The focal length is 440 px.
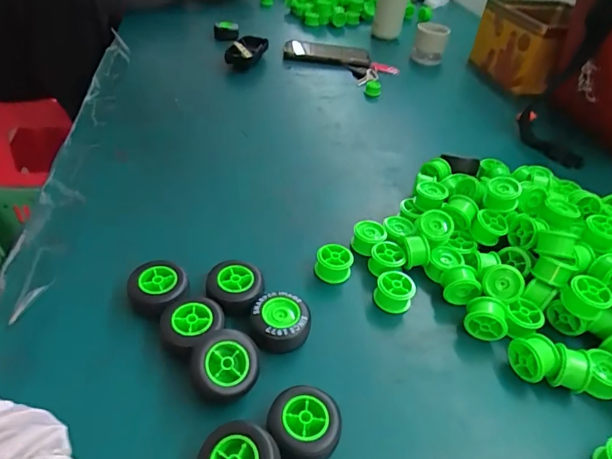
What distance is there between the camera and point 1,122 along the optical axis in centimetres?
128.0

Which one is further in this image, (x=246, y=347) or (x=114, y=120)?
(x=114, y=120)

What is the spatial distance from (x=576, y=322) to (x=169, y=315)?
0.348 meters

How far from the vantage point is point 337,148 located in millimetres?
620

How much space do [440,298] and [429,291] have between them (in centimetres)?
1.6

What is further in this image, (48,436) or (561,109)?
(561,109)

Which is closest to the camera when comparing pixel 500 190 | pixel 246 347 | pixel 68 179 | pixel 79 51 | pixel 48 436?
pixel 48 436

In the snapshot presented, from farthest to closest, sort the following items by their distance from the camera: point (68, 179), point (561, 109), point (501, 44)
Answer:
1. point (501, 44)
2. point (561, 109)
3. point (68, 179)

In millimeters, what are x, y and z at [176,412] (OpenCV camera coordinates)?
(-90, 127, 308)

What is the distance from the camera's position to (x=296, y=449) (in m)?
0.286

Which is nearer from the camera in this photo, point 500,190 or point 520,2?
point 500,190

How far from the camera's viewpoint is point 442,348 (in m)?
0.381

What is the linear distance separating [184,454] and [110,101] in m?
0.570

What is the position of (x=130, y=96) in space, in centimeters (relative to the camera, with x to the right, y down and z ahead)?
(-28.5, -21.6, 72.3)

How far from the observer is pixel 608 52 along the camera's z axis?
616 mm

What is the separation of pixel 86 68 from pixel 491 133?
0.915 metres

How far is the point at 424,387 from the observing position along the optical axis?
1.135 ft

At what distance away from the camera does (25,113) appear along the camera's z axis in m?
1.241

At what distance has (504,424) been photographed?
33.2 cm

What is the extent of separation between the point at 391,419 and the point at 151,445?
0.164 meters

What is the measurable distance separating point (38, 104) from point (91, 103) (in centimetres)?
68.8

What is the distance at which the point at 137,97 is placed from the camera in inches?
28.62

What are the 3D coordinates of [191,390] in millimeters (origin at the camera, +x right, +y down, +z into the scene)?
(-81, 115, 318)
